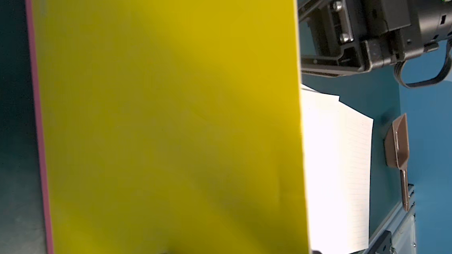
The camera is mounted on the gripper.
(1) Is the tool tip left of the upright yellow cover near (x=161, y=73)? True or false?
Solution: false
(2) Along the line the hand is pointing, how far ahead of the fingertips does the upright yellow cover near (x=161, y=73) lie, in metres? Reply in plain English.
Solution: The axial distance from the jaws to the upright yellow cover near (x=161, y=73) is 0.018 m.
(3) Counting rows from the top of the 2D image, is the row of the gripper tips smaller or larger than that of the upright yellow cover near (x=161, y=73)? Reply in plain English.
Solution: The row number is larger for the gripper tips.
